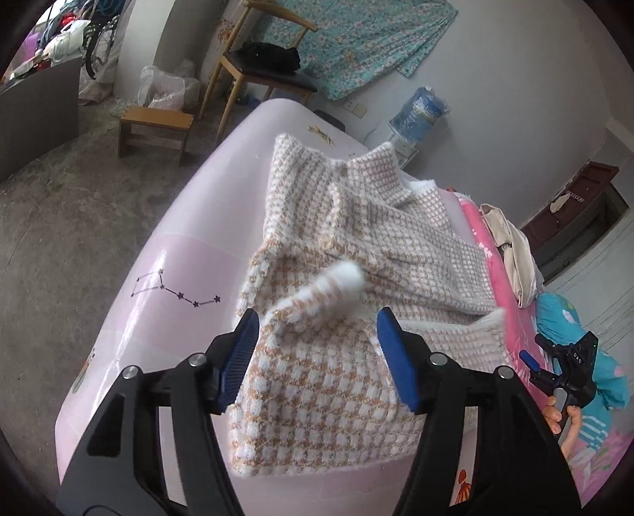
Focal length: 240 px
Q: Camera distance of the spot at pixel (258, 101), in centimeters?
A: about 134.6 cm
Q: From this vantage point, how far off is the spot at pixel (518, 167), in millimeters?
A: about 1658 mm
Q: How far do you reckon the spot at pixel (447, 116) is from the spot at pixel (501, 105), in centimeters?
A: about 54.6 cm
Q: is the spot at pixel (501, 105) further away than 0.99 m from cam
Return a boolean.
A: true
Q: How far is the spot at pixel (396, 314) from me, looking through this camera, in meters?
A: about 0.260 m
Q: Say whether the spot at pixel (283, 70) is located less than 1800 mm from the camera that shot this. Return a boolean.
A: true
